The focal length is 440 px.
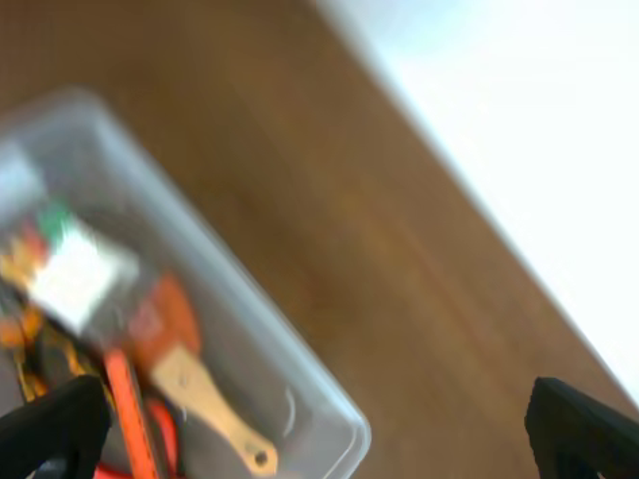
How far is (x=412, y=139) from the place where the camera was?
0.505 meters

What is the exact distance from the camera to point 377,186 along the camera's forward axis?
0.477 m

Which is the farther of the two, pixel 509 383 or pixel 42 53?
pixel 509 383

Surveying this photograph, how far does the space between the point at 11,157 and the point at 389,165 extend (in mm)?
369

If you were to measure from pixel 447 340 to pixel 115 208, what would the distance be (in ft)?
1.151

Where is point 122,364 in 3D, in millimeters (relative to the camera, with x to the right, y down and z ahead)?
(-156, 99, 343)

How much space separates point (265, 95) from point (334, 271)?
7.98 inches

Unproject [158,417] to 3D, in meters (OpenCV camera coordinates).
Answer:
(-0.129, 0.144, 0.350)

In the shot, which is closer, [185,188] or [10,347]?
[10,347]

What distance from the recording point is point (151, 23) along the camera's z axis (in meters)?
0.453

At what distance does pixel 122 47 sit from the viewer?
43.7cm

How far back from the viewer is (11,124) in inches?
15.38

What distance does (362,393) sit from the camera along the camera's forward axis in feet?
1.372

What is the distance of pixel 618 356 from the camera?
18.94 inches

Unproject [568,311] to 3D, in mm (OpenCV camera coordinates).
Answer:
(281, 81, 498)

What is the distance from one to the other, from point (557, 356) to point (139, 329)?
434 mm

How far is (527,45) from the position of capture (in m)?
0.353

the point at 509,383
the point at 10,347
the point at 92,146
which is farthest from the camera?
the point at 509,383

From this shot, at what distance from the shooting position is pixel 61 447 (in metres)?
0.079

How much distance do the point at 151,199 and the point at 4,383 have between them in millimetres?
191

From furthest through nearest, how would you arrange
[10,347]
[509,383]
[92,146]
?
[509,383]
[92,146]
[10,347]

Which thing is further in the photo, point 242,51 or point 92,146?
point 242,51

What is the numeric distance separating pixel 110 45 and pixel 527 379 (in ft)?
1.824
